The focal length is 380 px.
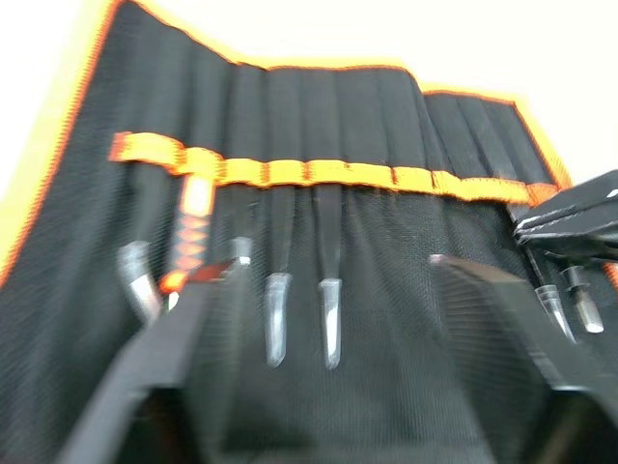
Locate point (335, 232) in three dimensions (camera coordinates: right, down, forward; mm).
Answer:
(10, 0, 145)

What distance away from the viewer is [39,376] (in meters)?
0.100

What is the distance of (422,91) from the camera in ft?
0.687

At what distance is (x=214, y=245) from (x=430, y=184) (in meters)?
0.097

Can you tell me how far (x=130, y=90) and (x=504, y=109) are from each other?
0.198m

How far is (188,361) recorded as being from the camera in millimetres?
64

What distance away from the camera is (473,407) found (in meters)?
0.089

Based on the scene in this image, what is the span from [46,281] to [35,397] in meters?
0.033

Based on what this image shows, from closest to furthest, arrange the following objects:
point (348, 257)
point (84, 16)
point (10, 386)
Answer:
point (10, 386)
point (348, 257)
point (84, 16)

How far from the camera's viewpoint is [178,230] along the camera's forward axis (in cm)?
13.2

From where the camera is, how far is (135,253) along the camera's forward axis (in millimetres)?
124

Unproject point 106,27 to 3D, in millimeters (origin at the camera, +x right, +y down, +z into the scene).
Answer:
(-100, -101, 185)

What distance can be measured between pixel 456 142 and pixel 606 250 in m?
0.082

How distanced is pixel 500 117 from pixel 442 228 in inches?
3.88

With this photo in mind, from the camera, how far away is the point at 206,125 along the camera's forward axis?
0.163 m

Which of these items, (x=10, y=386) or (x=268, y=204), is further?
(x=268, y=204)

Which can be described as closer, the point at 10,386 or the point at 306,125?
the point at 10,386

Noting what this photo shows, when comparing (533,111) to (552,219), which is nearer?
(552,219)

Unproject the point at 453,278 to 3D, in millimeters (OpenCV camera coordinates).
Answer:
(38, 12, 99)

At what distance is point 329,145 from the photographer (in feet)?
0.555

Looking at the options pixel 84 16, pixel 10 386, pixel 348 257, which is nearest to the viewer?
pixel 10 386

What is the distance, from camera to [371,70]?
20.8 centimetres

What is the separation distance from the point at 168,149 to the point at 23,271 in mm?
64
